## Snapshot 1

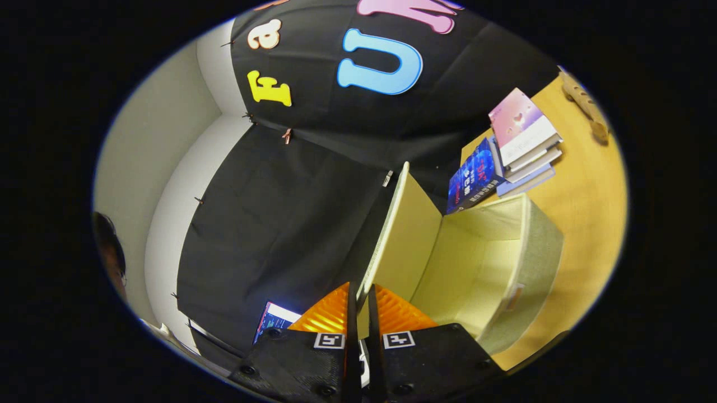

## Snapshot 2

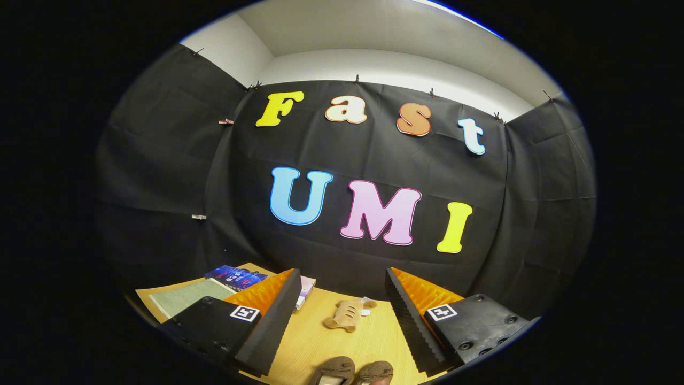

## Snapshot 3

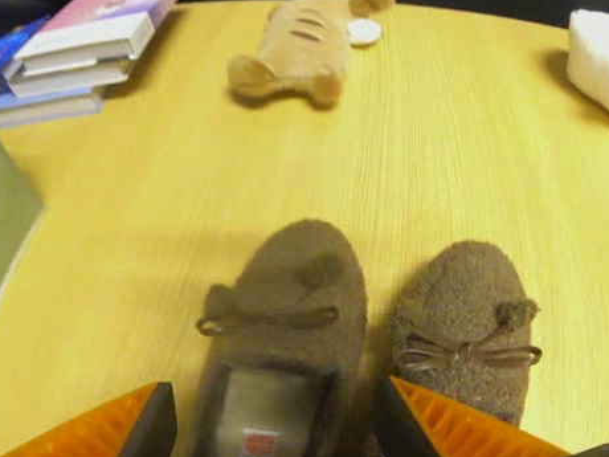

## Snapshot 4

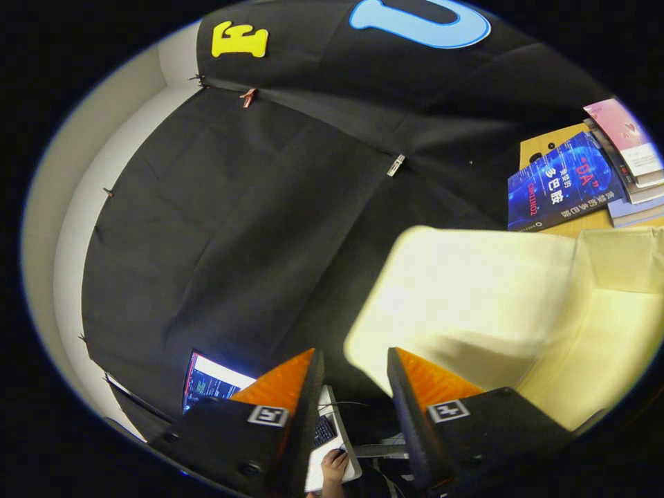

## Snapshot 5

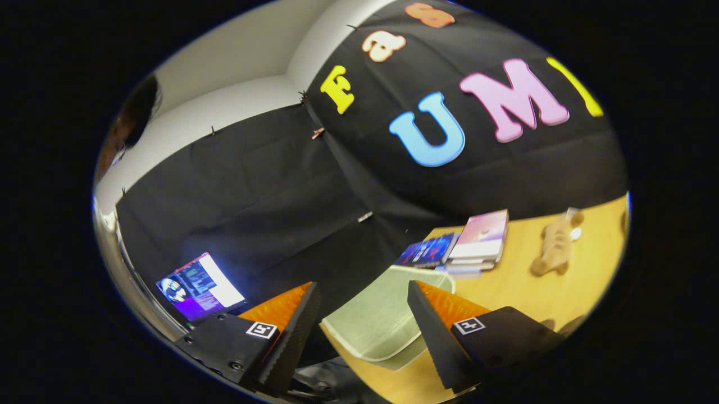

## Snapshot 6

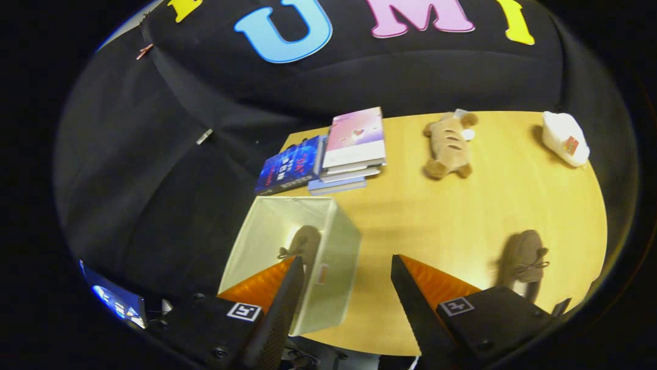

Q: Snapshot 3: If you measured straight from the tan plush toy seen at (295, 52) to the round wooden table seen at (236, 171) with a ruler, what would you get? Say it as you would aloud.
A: Fifteen centimetres
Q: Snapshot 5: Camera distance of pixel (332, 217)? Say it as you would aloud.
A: One hundred thirteen centimetres
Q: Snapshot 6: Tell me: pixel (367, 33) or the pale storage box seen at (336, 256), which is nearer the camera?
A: The pale storage box seen at (336, 256)
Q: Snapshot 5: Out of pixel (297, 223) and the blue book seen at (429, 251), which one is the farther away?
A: Pixel (297, 223)
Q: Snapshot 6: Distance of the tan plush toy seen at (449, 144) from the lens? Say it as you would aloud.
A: Forty-one centimetres
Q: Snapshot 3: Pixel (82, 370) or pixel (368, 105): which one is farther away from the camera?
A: Pixel (368, 105)
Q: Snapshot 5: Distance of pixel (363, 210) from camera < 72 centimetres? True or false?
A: False
